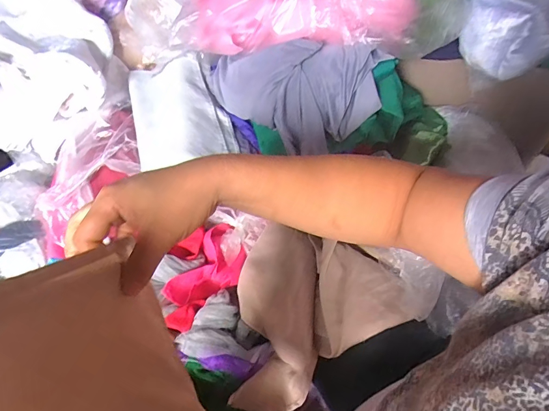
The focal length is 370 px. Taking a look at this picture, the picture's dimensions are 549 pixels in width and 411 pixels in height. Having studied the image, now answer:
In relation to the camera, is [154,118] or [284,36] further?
[154,118]

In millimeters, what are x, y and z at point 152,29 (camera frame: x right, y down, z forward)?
(-272, -391, 832)

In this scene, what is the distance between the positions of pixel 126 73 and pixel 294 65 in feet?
1.41

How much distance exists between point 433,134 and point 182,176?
1.859 feet

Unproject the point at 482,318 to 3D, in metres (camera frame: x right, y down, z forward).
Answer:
(0.154, 0.083, 0.276)

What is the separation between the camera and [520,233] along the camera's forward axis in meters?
0.25

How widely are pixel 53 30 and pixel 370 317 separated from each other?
996 mm

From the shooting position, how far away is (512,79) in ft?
2.16

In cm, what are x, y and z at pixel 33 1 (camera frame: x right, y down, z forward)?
(-60.9, -51.6, 94.7)

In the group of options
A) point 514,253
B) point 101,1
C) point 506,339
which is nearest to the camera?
point 506,339

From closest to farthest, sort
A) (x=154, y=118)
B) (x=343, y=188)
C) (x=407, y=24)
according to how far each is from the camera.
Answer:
(x=343, y=188) → (x=407, y=24) → (x=154, y=118)

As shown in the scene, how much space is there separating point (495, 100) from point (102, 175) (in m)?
0.76

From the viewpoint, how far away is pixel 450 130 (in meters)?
0.76

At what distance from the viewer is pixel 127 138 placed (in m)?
0.70

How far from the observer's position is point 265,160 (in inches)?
12.99

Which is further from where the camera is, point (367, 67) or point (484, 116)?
point (484, 116)

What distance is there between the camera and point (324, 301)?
0.52 m

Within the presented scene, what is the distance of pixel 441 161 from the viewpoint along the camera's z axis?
2.269 feet

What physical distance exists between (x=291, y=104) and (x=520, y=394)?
47.2 cm

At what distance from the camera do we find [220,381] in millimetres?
594

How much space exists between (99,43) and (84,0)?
19.8cm

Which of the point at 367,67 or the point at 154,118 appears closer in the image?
the point at 367,67

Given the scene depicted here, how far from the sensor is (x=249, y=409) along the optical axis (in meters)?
0.55
